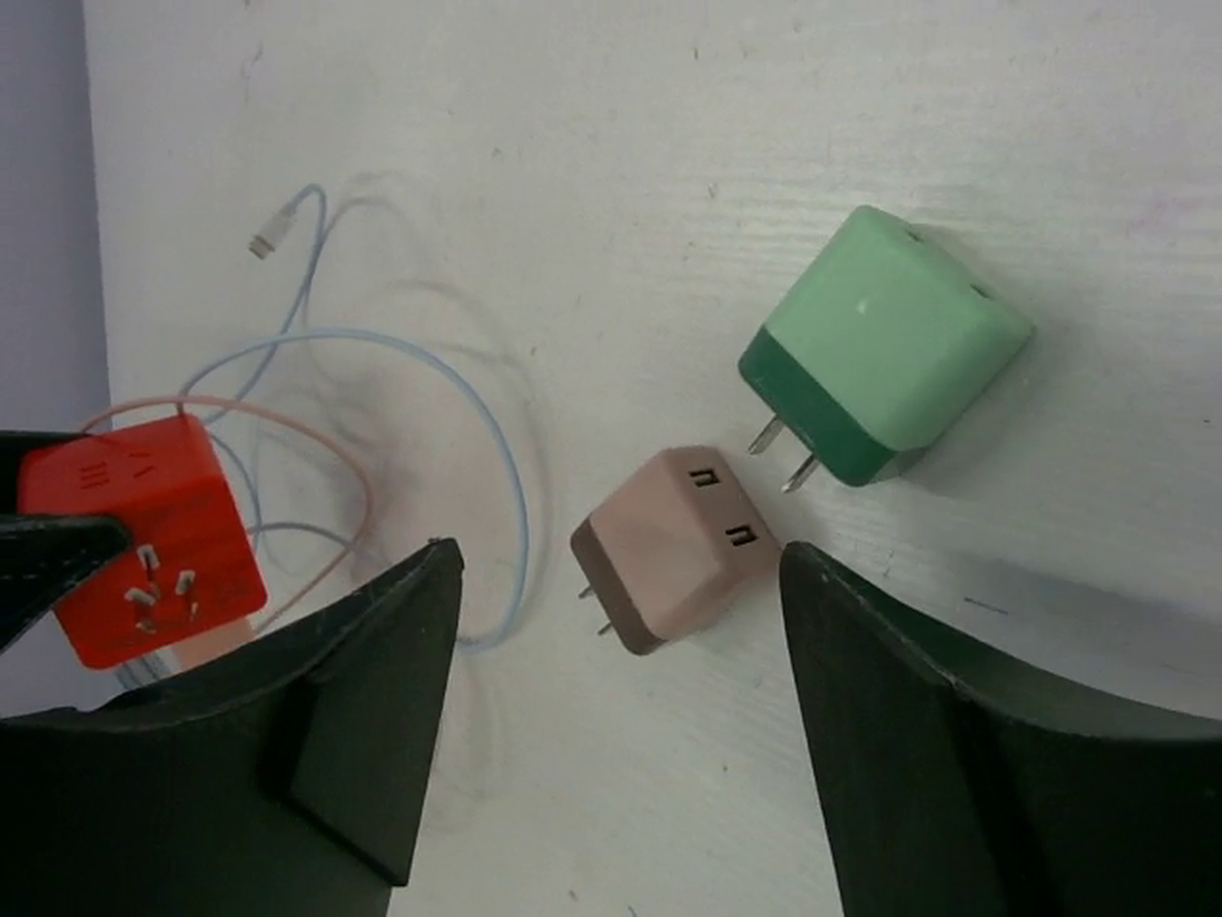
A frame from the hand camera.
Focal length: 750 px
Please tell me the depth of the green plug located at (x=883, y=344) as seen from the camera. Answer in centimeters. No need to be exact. 15 cm from the camera.
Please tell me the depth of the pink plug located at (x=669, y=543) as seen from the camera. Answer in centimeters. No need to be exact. 19 cm from the camera.
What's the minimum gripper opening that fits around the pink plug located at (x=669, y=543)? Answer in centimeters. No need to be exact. Close to 5 cm.
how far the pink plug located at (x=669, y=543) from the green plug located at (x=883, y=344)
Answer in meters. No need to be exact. About 0.07 m apart.
